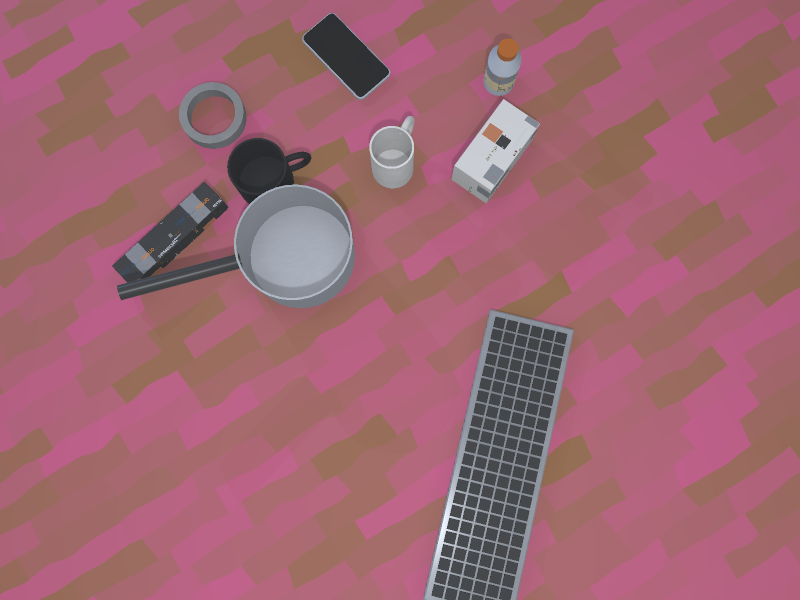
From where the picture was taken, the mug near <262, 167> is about 119 cm away.
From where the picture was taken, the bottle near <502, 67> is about 112 cm away.
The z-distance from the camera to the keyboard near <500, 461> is 110 cm.
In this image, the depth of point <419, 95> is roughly 121 cm.
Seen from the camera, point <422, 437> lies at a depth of 112 cm.
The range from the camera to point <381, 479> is 111 cm.
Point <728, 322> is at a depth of 115 cm.
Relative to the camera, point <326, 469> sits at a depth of 112 cm.
